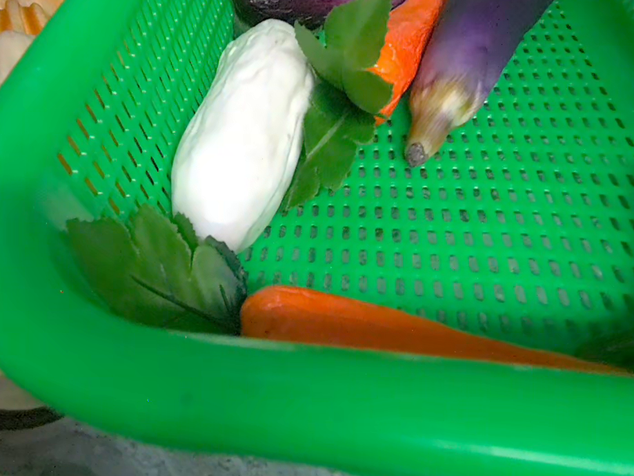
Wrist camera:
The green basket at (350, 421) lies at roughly 65 millimeters from the camera.
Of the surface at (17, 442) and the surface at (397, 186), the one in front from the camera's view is the surface at (17, 442).
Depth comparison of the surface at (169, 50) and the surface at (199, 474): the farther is the surface at (169, 50).
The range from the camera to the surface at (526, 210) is 209 millimeters.
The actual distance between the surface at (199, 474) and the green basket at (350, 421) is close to 104 millimeters.
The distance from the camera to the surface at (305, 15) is 274 millimeters.
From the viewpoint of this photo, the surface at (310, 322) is 141 millimeters away.
